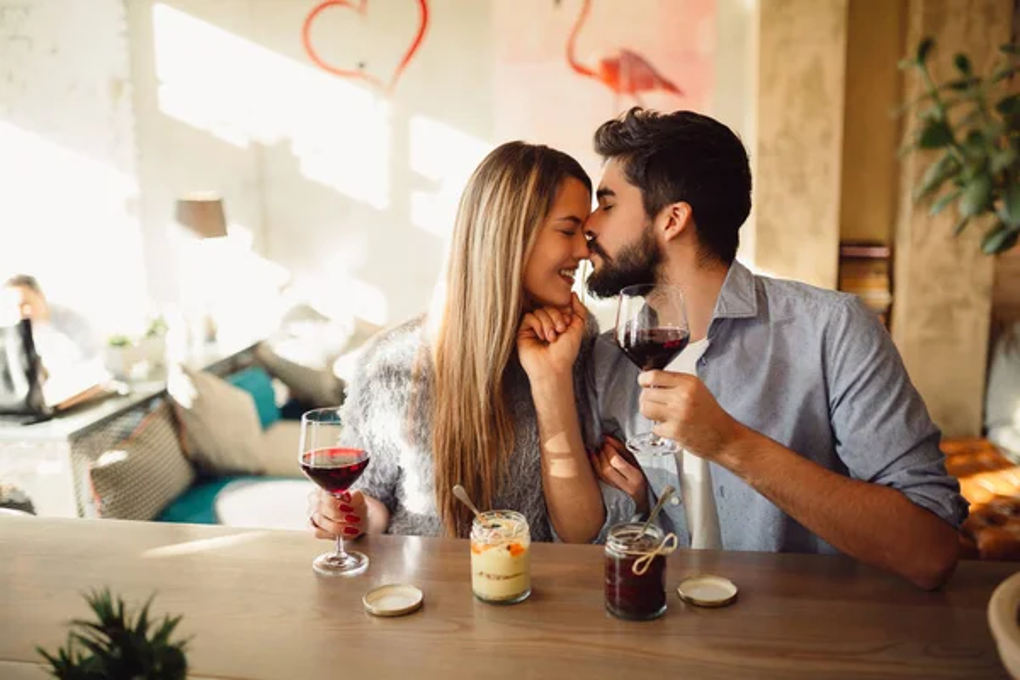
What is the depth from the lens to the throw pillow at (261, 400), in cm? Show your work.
Opposite edges: (239, 370), (277, 421)
Physical span parallel to the image plane ≈ 29.4 cm
Span in pixels = sqrt((277 - 239)^2 + (421 - 370)^2) = 64 px
Focal length ≈ 840 px
Distance = focal length * physical span / span in pixels = 840 * 29.4 / 64 = 385.9 cm
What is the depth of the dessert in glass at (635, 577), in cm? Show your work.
Opposite edges: (639, 523), (639, 621)
Physical span parallel to the image plane ≈ 12.7 cm
Span in pixels = 621 - 523 = 98 px
Distance = focal length * physical span / span in pixels = 840 * 12.7 / 98 = 108.9 cm
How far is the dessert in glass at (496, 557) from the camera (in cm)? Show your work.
Opposite edges: (499, 510), (500, 603)
Physical span parallel to the image plane ≈ 12.8 cm
Span in pixels = sqrt((500 - 499)^2 + (603 - 510)^2) = 93 px
Distance = focal length * physical span / span in pixels = 840 * 12.8 / 93 = 115.6 cm
